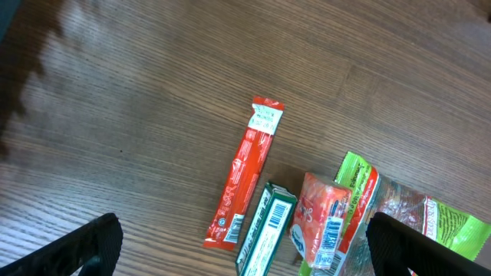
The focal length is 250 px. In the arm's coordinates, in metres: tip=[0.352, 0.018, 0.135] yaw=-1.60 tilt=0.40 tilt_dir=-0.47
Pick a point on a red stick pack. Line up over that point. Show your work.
Red stick pack: at (224, 229)
Spot straight below the gripper: (217, 158)
Gap right in the image ~ 0.005 m
Gap up in the image ~ -0.069 m
Image right, in the arm's axes = (cos(yaw), sin(yaw)) = (cos(-1.60), sin(-1.60)) = (-0.029, -1.000)
Image up, in the arm's axes = (-sin(yaw), cos(yaw)) = (1.000, -0.029)
Move = gap right * image right + gap up * image up = 0.005 * (-0.029, -1.000) + (-0.069) * (1.000, -0.029) = (-0.069, -0.003) m
New position = tip + move = (0.352, 0.018) + (-0.069, -0.003) = (0.283, 0.015) m
Length of the move = sqrt((-0.069)**2 + (-0.003)**2) = 0.069 m
Lined up to begin with (within 0.02 m)? 0.069 >= 0.02, so no
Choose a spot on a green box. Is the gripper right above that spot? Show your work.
Green box: at (275, 209)
Spot straight below the gripper: (217, 158)
Gap right in the image ~ 0.048 m
Gap up in the image ~ -0.042 m
Image right, in the arm's axes = (cos(yaw), sin(yaw)) = (cos(-1.60), sin(-1.60)) = (-0.029, -1.000)
Image up, in the arm's axes = (-sin(yaw), cos(yaw)) = (1.000, -0.029)
Move = gap right * image right + gap up * image up = 0.048 * (-0.029, -1.000) + (-0.042) * (1.000, -0.029) = (-0.043, -0.047) m
New position = tip + move = (0.352, 0.018) + (-0.043, -0.047) = (0.309, -0.029) m
Length of the move = sqrt((-0.043)**2 + (-0.047)**2) = 0.064 m
Lined up (within 0.02 m)? 0.064 >= 0.02, so no
